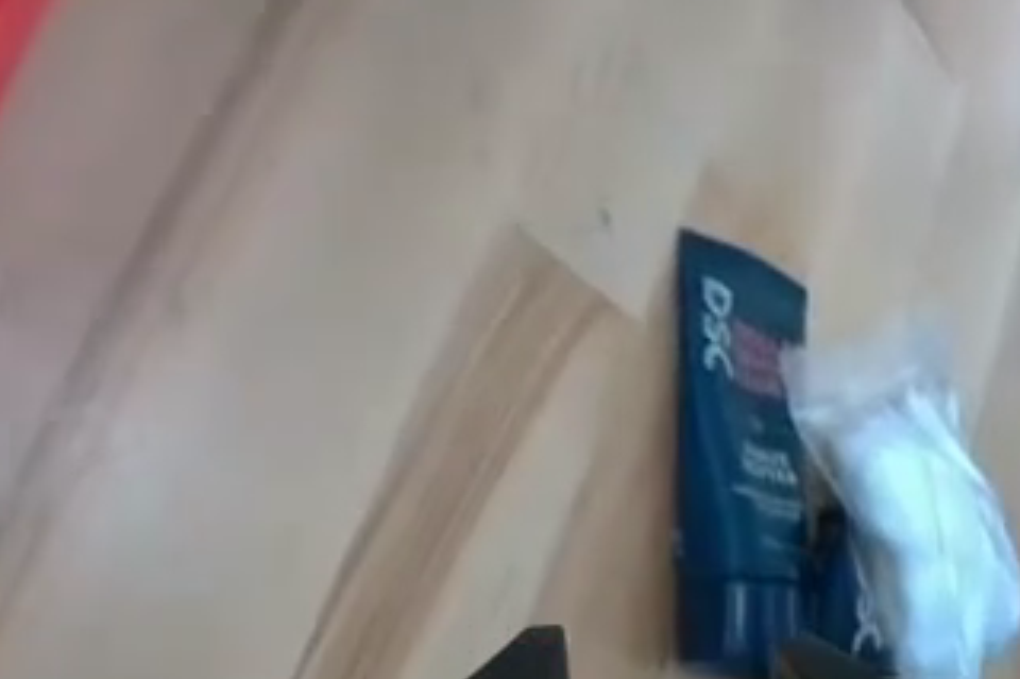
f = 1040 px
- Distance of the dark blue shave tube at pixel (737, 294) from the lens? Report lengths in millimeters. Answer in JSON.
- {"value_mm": 250}
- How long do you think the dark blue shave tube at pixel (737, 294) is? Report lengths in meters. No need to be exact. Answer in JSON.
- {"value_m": 0.10}
